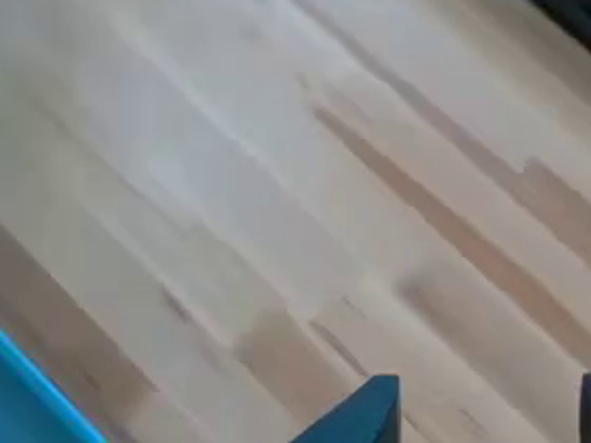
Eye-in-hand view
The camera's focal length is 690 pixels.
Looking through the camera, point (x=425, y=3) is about 42.6 centimeters away.
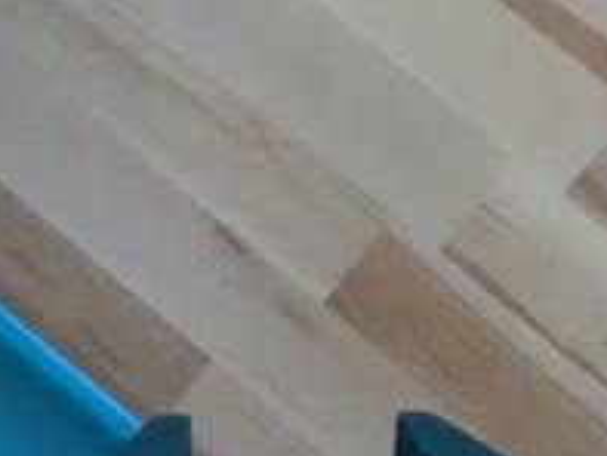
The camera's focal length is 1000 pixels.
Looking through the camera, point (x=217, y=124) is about 39.8 centimeters away.
